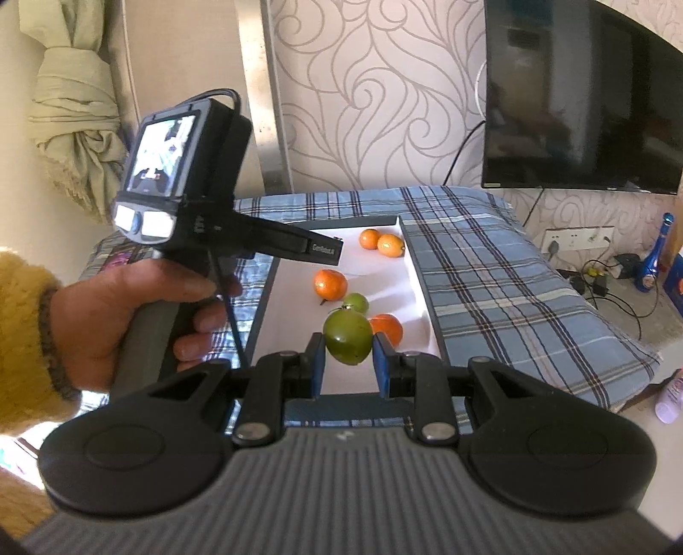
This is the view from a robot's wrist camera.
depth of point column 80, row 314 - 125mm
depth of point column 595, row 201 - 784mm
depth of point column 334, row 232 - 478mm
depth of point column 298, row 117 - 663mm
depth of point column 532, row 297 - 352mm
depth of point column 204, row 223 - 143mm
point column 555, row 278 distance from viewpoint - 375mm
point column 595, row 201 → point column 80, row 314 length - 1182mm
